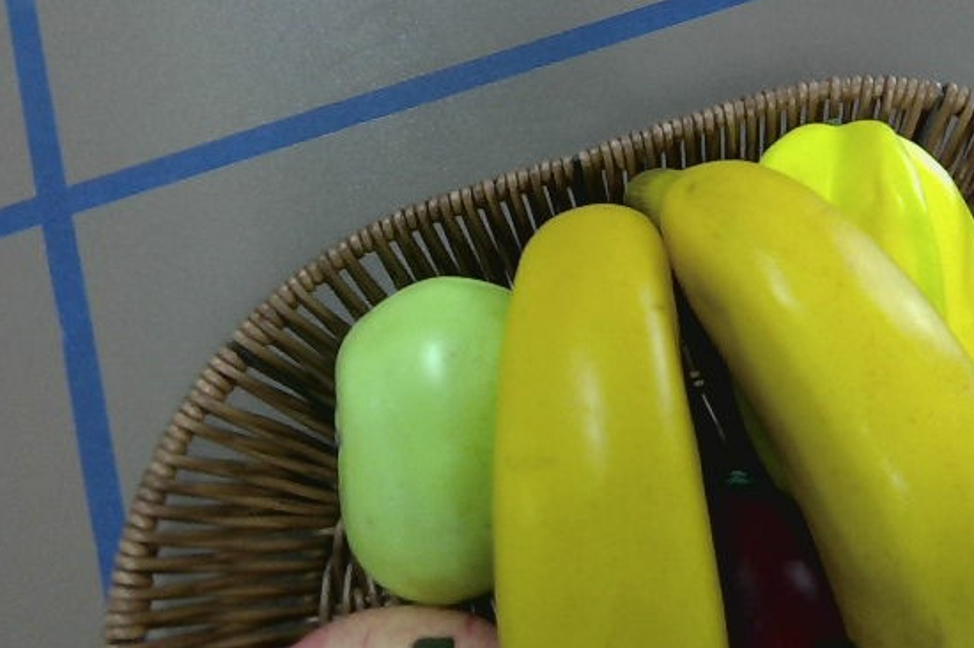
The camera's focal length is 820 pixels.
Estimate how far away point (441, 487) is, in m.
0.18
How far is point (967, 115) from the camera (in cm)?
23.4
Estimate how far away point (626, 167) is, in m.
0.23
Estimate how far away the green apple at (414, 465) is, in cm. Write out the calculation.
Real size ≈ 7.2 cm
Edges: (407, 599), (425, 281)
Size in pixels = sqrt((425 - 407)^2 + (599 - 281)^2) = 319 px
Distance from the camera = focal length * real size / size in pixels = 820 * 7.2 / 319 = 18.5 cm
